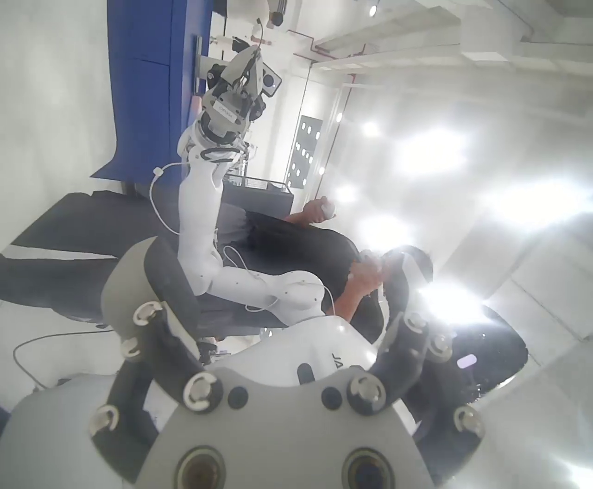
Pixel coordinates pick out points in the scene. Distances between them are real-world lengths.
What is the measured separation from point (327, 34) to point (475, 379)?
7.774 metres

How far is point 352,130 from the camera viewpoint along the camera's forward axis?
22.662 ft

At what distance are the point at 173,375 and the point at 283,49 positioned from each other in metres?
7.859

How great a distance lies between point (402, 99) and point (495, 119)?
2305 mm

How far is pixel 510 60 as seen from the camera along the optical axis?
3092 millimetres

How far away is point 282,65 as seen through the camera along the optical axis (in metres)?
5.981

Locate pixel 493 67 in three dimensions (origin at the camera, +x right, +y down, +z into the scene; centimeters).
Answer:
(391.7, -336.1, 375.8)

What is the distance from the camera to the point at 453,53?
3842 millimetres

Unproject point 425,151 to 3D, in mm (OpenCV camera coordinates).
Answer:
(3234, -2172, 5057)

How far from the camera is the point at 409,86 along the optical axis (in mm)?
5272

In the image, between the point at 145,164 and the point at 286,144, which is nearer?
the point at 145,164

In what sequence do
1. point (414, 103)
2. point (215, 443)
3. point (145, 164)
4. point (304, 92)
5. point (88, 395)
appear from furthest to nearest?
1. point (304, 92)
2. point (414, 103)
3. point (145, 164)
4. point (88, 395)
5. point (215, 443)

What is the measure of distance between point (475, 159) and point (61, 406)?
597.7 cm

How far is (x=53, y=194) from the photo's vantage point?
12.88 inches

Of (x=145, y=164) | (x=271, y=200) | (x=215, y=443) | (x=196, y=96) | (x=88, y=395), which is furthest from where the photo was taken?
(x=271, y=200)

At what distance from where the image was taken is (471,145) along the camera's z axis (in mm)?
4252

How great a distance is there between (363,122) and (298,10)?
3246 millimetres

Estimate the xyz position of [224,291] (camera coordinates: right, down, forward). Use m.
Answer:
(-0.138, 0.102, 0.487)

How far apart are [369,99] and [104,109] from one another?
7539 mm

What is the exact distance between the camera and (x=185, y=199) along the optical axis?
425 mm

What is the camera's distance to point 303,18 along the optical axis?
17.301 ft

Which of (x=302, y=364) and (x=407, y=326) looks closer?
(x=407, y=326)

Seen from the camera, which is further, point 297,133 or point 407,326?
point 297,133
